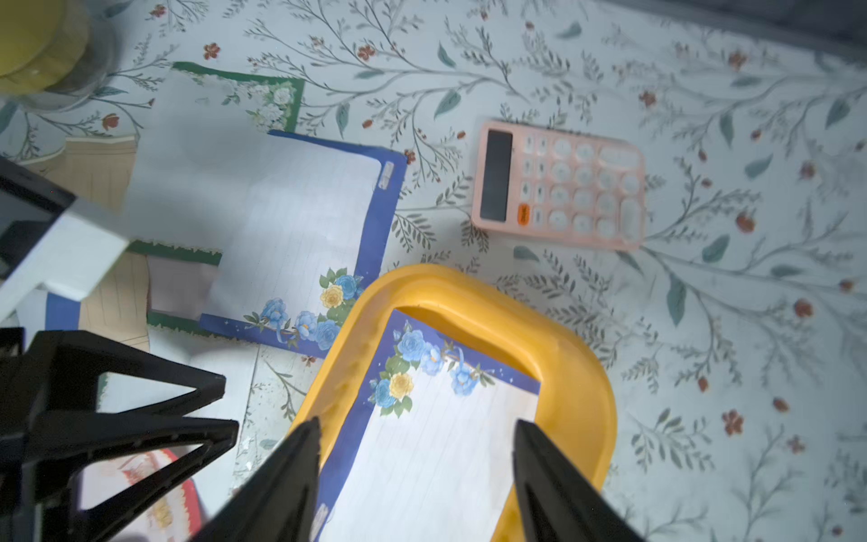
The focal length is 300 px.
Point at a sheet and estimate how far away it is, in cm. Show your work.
Pixel: (422, 448)
Endpoints: (345, 420), (507, 493)
Apparent size = sqrt((507 - 345)^2 + (493 - 420)^2) = 178 px
Real size: about 12.6 cm
Depth = focal length * real size / apparent size = 300 * 12.6 / 178 = 21.2 cm
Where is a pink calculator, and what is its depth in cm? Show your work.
Pixel: (558, 185)
Endpoints: (476, 174), (644, 200)
Apparent size = sqrt((644 - 476)^2 + (200 - 174)^2) = 170 px
Real size: about 14.3 cm
Depth = focal length * real size / apparent size = 300 * 14.3 / 170 = 25.2 cm
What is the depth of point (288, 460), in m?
0.075
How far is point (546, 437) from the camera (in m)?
0.087
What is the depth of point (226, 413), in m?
0.234
